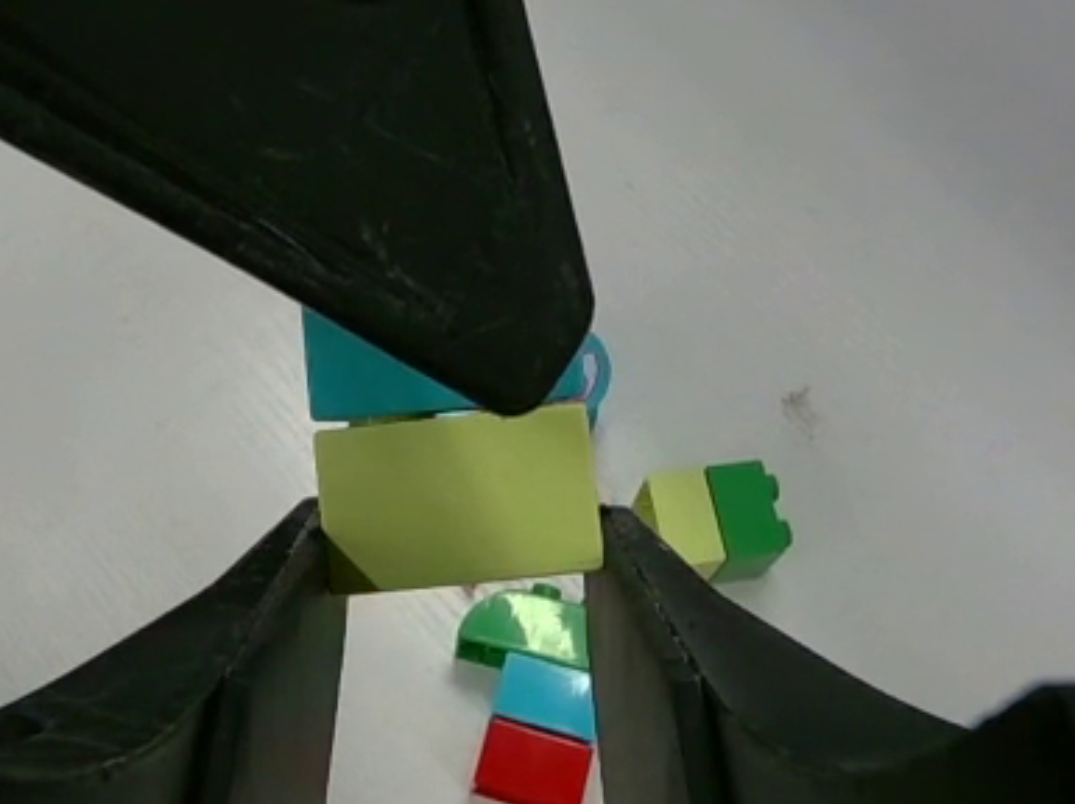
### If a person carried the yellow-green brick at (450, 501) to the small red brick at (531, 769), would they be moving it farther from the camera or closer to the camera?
farther

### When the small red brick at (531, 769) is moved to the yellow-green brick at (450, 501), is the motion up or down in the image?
up

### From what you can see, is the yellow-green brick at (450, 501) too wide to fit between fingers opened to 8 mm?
yes

